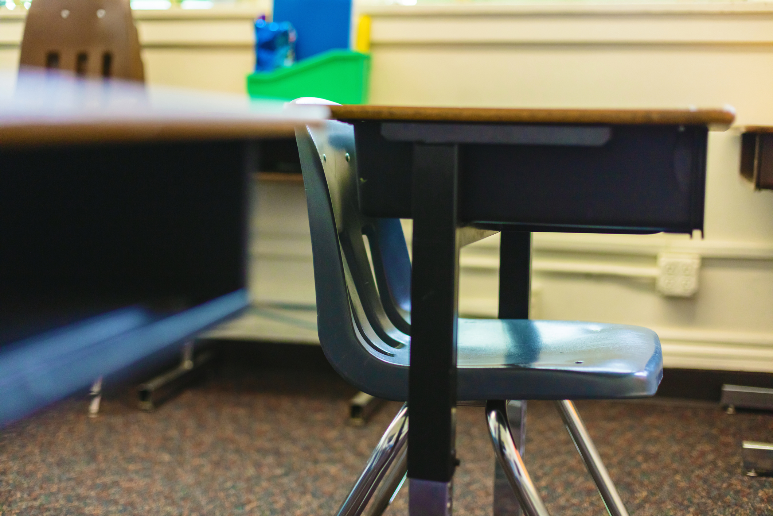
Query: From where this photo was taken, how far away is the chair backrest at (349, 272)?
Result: About 1.240 metres.
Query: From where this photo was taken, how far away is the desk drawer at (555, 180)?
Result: About 1.048 metres.
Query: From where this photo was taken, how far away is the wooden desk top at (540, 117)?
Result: About 1.001 metres.
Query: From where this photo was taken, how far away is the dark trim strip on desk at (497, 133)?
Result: About 1.031 metres.
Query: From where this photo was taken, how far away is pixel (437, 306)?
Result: About 1.050 metres.
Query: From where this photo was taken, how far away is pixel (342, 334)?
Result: About 1.151 metres.
